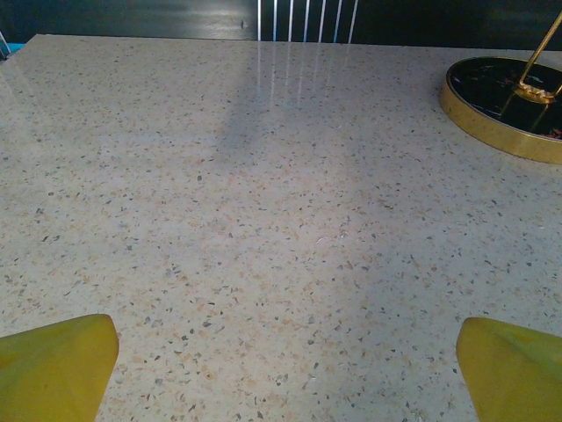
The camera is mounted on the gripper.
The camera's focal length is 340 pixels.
[request] In terms of depth, which comes first from the camera: the surface at (187, 218) or the surface at (294, 157)?
[reply] the surface at (187, 218)
[request] Relative to the camera, is the surface at (371, 361) farther off than the surface at (388, 156)? True or false?
[reply] false
[request] Check whether the distance from the camera to the surface at (483, 396) is below 20 centimetres. True or false?
[reply] true
[request] How far is the surface at (187, 218) to the surface at (391, 369) in centimeters? Round it.
[reply] 15 centimetres
[request] The surface at (391, 369) is how far from the camera in centimeters? Round it.
[reply] 16 centimetres
[request] Guess how far the surface at (218, 90) is from the lens. [centimeters] Round it.
[reply] 33 centimetres
[request] What's the straight distance from the surface at (371, 361) over to the surface at (483, 396) in centimeters? Round it.
[reply] 9 centimetres
